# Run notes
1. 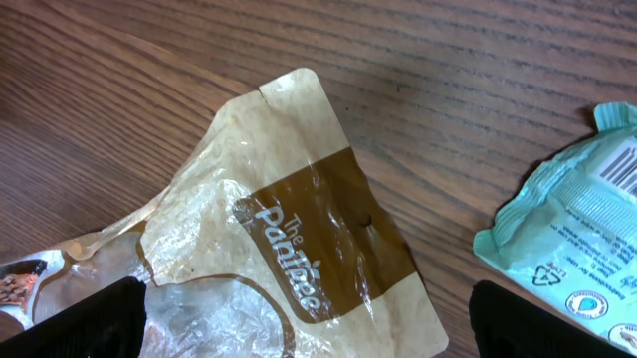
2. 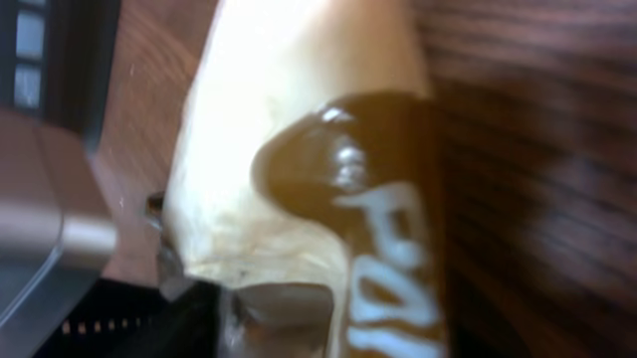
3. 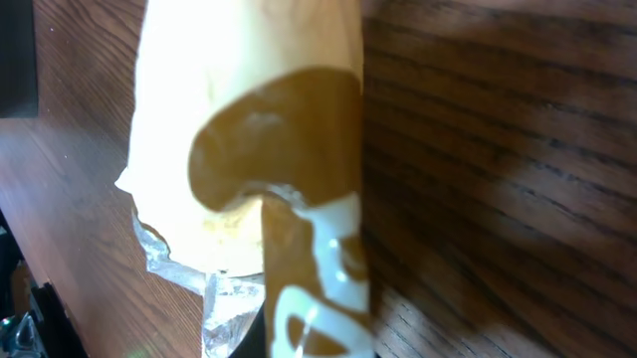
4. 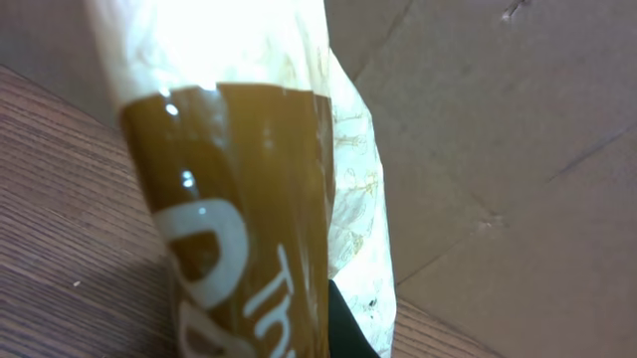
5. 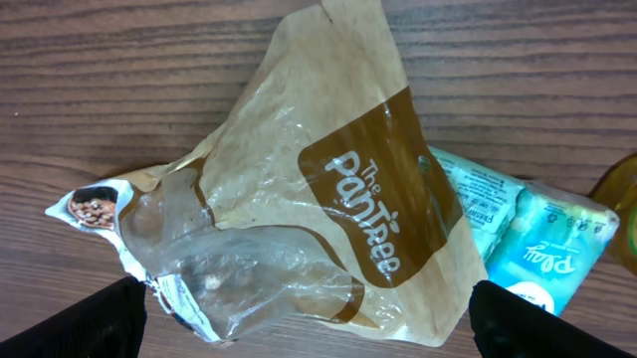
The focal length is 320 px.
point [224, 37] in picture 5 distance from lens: 16.8 cm
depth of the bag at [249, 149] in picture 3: 7.3 cm
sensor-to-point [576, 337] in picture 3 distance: 7.6 cm
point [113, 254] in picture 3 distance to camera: 25.5 cm
